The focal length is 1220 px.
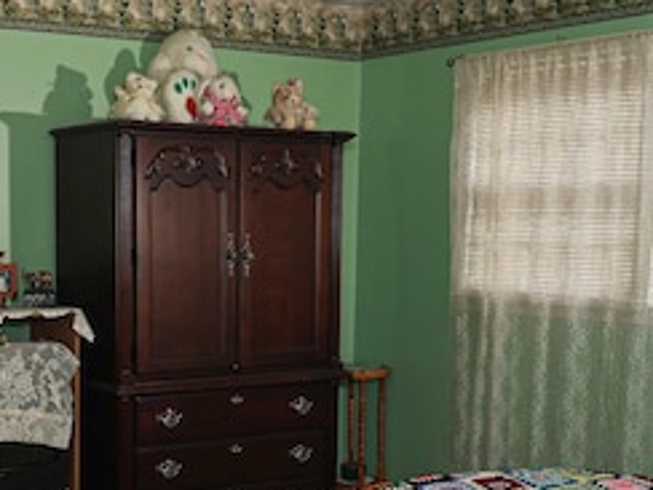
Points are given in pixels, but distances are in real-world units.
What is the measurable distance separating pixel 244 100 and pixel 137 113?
2.78 ft

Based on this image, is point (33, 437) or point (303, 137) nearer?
point (33, 437)

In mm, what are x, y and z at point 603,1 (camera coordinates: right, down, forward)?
(1005, -892, 4911)

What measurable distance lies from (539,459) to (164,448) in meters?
1.50

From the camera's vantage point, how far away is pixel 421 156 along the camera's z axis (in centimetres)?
568

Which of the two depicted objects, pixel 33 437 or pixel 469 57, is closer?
pixel 33 437

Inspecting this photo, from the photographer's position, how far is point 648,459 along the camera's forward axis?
468 cm

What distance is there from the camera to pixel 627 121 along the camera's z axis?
4789mm

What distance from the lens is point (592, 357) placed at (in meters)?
4.87

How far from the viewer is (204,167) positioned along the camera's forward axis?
4857 mm

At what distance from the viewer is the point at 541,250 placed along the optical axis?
5.05 meters

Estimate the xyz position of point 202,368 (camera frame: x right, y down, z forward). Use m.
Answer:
(-0.49, 0.49, 4.86)

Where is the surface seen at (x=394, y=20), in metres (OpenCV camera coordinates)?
(0.29, -1.00, 5.74)

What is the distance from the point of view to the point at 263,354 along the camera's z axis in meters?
5.07

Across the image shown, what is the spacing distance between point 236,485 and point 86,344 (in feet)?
2.80

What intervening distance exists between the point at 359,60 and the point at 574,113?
4.41 ft

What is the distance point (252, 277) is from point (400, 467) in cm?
135

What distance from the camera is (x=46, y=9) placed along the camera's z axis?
4.90m

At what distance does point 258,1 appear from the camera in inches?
218

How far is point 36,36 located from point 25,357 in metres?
1.36
